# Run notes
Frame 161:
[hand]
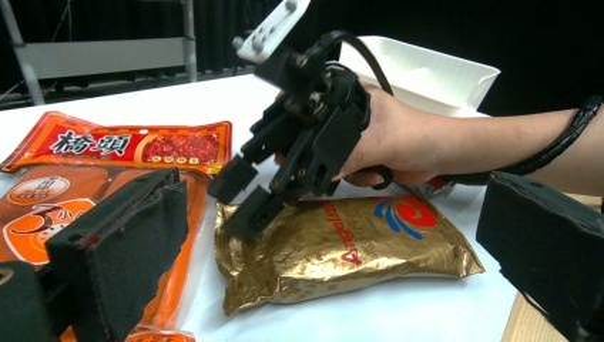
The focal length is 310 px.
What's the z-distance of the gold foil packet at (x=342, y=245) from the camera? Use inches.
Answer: Close to 8.1 inches.
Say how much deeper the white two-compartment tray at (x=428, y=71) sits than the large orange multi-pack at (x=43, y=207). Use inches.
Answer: That's about 13.9 inches.
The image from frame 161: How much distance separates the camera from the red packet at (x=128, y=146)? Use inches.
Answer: Estimated at 11.9 inches.
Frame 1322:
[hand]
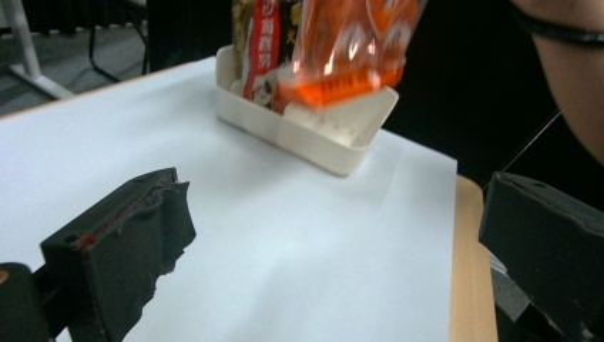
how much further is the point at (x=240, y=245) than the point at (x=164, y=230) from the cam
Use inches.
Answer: The point at (x=240, y=245) sits 8.2 inches further back.
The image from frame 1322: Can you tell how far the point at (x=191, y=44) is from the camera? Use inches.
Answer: The point at (x=191, y=44) sits about 53.4 inches away.
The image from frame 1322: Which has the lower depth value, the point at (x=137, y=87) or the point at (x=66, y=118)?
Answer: The point at (x=66, y=118), by the look of it.
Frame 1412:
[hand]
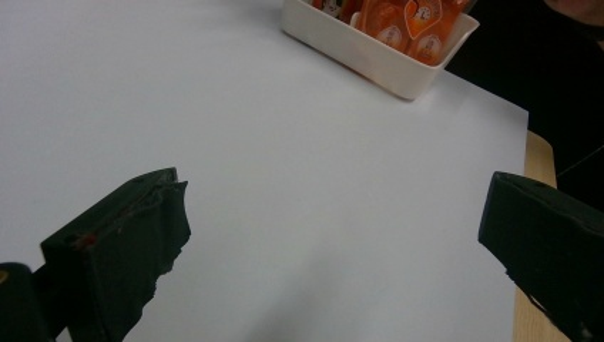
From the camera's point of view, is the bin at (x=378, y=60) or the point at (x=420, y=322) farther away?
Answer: It's the bin at (x=378, y=60).
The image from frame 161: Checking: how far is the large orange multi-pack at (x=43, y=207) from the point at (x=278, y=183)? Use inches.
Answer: That's roughly 6.2 inches.
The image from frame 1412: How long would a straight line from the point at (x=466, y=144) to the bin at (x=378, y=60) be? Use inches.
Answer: 5.5 inches or so.
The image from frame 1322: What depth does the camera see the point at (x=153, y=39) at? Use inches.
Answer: Maybe 54.6 inches.
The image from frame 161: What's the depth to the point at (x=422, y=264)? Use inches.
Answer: About 8.3 inches.
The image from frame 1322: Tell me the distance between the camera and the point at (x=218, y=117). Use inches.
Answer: Somewhere near 17.6 inches.
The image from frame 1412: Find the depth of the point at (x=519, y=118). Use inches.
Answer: Somewhere near 17.6 inches.
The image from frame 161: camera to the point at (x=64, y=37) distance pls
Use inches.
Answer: Close to 61.1 inches.
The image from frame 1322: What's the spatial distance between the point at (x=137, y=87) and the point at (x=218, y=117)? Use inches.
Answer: Around 5.2 inches, point to point.
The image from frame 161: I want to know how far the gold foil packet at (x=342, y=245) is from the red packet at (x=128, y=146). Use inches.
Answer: 9.1 inches
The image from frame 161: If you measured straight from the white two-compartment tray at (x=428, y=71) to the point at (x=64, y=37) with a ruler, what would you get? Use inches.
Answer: That's roughly 71.3 inches.
